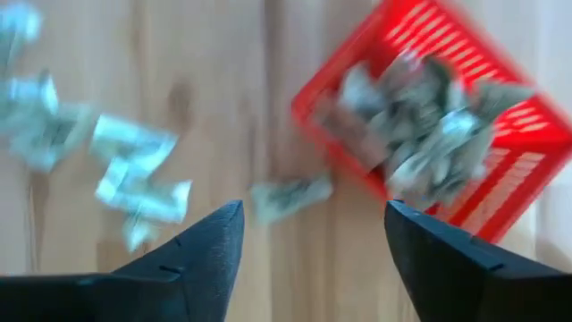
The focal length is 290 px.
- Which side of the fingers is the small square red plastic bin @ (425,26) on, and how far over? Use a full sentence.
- Seen from the wrist camera, the small square red plastic bin @ (425,26) is offset from the fingertips by 77 mm right.
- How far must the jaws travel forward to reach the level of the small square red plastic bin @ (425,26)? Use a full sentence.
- Along the tool axis, the small square red plastic bin @ (425,26) sits beyond the tool tip by 113 mm.
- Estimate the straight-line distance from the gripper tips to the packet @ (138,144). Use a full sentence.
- The distance from the fingertips to the packet @ (138,144) is 164 mm.
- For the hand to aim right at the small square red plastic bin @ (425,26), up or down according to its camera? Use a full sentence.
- To point right at the small square red plastic bin @ (425,26), the image-frame shift for the gripper is up.
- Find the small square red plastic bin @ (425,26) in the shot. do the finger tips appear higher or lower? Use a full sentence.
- The finger tips are lower in the shot.
